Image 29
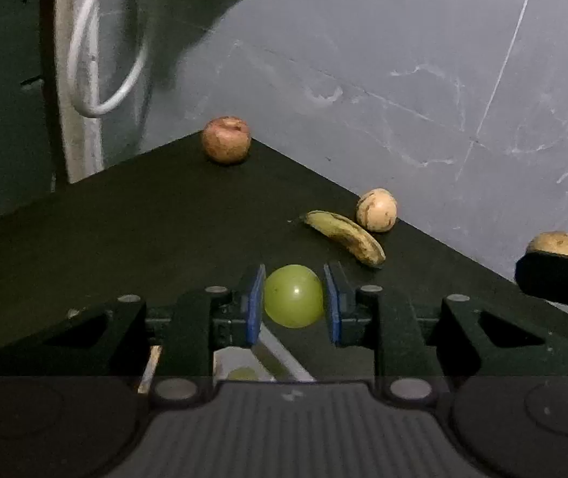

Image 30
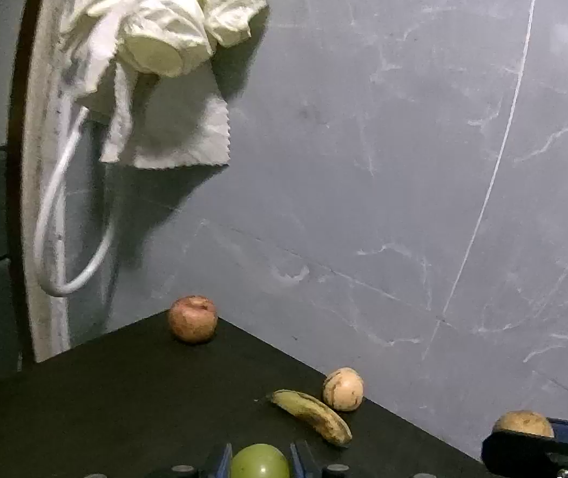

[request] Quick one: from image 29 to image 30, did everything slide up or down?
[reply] Down
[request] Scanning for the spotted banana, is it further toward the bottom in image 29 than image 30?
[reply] No
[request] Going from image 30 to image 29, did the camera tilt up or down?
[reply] Down
